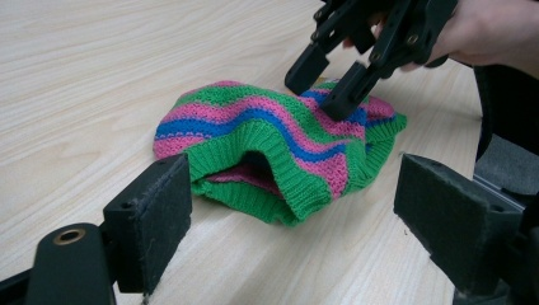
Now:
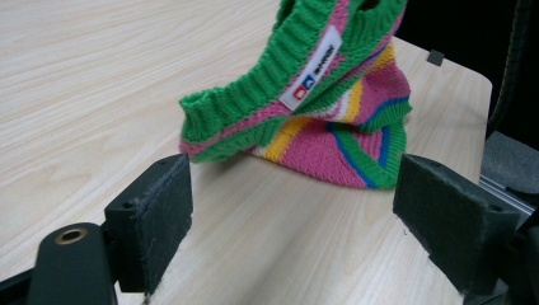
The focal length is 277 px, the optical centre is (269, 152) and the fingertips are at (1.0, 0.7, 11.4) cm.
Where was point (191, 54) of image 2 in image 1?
[196, 43]
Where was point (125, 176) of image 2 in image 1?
[133, 154]
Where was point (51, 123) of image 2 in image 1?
[60, 104]
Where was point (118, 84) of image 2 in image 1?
[126, 70]
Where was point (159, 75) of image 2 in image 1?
[165, 63]
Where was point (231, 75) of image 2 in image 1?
[236, 65]
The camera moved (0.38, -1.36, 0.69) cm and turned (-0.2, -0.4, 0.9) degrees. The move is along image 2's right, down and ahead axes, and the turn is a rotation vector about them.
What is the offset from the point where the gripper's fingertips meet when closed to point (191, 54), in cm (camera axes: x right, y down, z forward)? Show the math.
In image 1: (196, 43)
Lens distortion: small, but there's too little parallax to triangulate reliably
Estimated depth ≈ 30.0 cm
Right of the camera ≈ -8.5 cm
Down from the camera ≈ -10.8 cm
From the fingertips = (right, down, depth) - fingertips = (-8.5, -10.8, 30.0) - (1.0, 0.7, 11.4) = (-9.5, -11.5, 18.6) cm
Between the fingers? no
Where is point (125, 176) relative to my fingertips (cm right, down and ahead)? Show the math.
In image 1: (133, 154)
Lens distortion: small
With the camera's turn undone = (133, 154) rotated by (0.2, 0.4, -0.9) degrees = (135, 155)
Shift in y = 155 - 176 = -21 px
Pixels from centre = 155 - 152 = 3 px
Depth = (focal length * move down - pixels from centre * move ahead) / shift = (277 * (-1.36) - 3 * 0.69) / (-21) = (-376.72 - 2.07) / (-21) = -378.79 / (-21) = 18.0 cm
Right of the camera ≈ -9.5 cm
Down from the camera ≈ 1.5 cm
From the fingertips = (right, down, depth) - fingertips = (-9.5, 1.5, 18.0) - (1.0, 0.7, 11.4) = (-10.5, 0.8, 6.6) cm
Between the fingers? no
